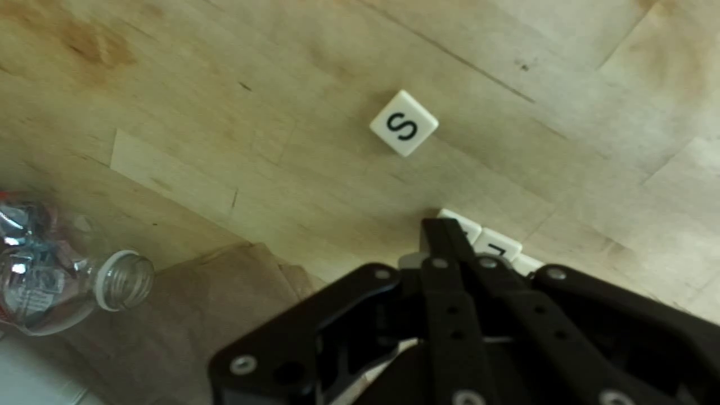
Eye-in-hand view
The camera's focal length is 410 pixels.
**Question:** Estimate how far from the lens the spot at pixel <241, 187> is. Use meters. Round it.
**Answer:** 0.19 m

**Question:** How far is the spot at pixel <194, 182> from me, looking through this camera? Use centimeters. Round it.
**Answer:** 19 cm

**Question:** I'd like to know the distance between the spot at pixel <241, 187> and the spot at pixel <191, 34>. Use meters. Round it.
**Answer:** 0.07 m

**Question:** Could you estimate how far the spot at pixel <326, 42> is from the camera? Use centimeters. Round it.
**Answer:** 15 cm

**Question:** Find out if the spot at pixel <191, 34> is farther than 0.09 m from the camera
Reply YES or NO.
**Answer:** YES

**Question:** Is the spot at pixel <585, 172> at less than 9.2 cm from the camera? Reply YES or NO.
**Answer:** NO

